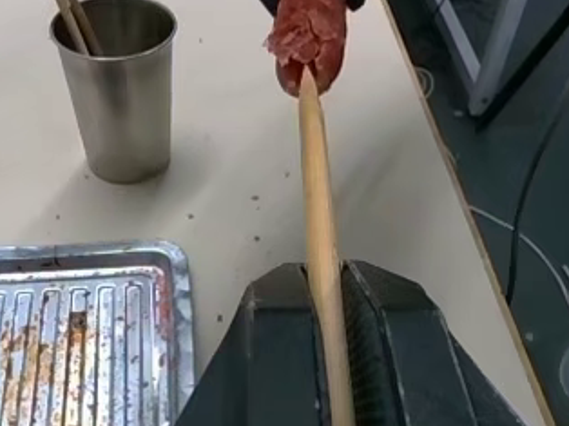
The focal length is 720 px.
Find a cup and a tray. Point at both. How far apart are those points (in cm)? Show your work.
Cup: pixel (122, 87), depth ~ 33.8 cm
Tray: pixel (13, 338), depth ~ 30.8 cm
Difference in the image plane ~ 12.1 cm
Depth difference = 33.8 - 30.8 = 3.0 cm
Distance = sqrt(difference in the image plane**2 + depth difference**2) = sqrt(12.1**2 + 3.0**2) = 12.5 cm
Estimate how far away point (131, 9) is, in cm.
36.9
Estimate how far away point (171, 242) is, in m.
0.342
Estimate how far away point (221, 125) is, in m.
0.426
